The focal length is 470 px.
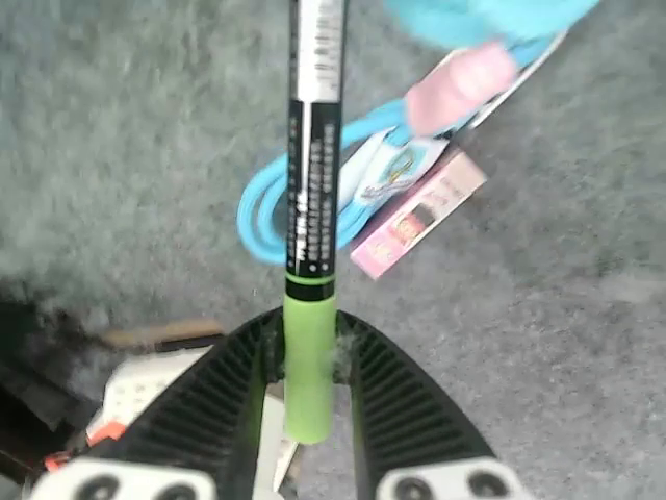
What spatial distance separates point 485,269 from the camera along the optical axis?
0.214 m

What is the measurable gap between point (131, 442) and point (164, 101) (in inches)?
5.58

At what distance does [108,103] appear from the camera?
0.612ft

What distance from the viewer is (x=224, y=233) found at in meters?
0.210

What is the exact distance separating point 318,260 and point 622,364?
19.7cm

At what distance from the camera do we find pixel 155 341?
0.238 m

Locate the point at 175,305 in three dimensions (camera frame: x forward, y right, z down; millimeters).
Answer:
(228, -81, 27)

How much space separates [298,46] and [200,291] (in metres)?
0.152

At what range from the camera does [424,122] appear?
0.174 meters

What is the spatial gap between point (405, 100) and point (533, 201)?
7.1 centimetres

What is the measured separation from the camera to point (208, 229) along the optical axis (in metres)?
0.210

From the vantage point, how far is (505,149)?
0.189 metres

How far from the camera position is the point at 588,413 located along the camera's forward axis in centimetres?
24.9

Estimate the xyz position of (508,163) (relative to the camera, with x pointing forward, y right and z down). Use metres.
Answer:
(0.192, 0.068, -0.036)

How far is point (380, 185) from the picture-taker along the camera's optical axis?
0.187 m

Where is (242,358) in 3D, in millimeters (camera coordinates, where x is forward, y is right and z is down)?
(110, -23, 25)

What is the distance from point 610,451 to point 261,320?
0.238 metres

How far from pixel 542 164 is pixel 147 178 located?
165 millimetres

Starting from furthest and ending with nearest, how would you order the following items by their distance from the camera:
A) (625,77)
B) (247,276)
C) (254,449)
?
(247,276)
(625,77)
(254,449)

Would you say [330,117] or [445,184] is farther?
[445,184]

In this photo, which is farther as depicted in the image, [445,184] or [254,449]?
[445,184]

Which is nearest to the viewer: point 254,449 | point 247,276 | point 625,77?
point 254,449

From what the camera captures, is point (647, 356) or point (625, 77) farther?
point (647, 356)
